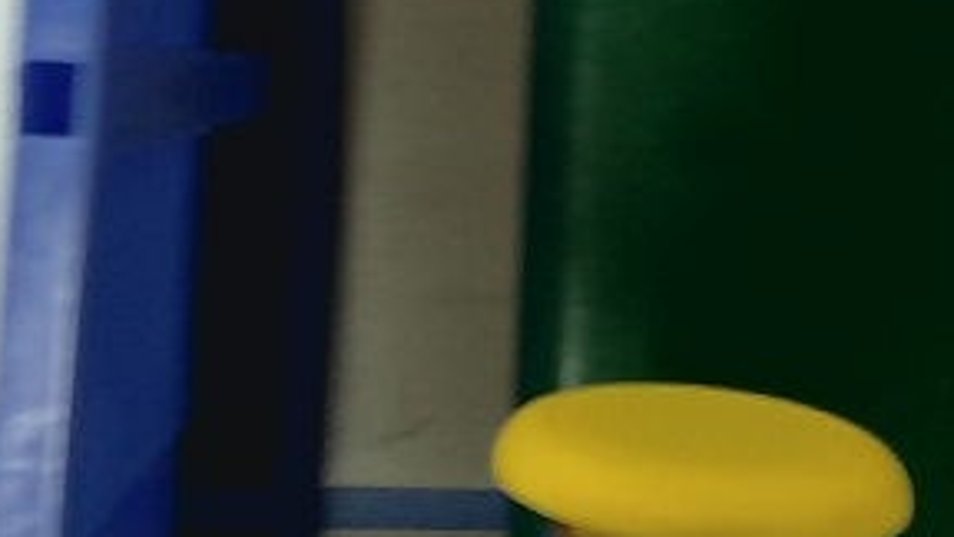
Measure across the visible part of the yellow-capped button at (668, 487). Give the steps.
True size ~ 4.0 cm
Endpoints: (495, 466), (910, 518)
Size in pixels = sqrt((910 - 495)**2 + (518 - 466)**2) = 418 px
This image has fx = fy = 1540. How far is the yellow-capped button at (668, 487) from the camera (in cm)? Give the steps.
Depth = focal length * true size / size in pixels = 1540 * 4.0 / 418 = 14.7 cm
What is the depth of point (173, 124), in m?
0.266
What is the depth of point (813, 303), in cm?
28.7
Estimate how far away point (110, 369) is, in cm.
27.5
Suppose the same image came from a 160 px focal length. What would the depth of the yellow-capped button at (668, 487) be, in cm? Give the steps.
Depth = focal length * true size / size in pixels = 160 * 4.0 / 418 = 1.5 cm
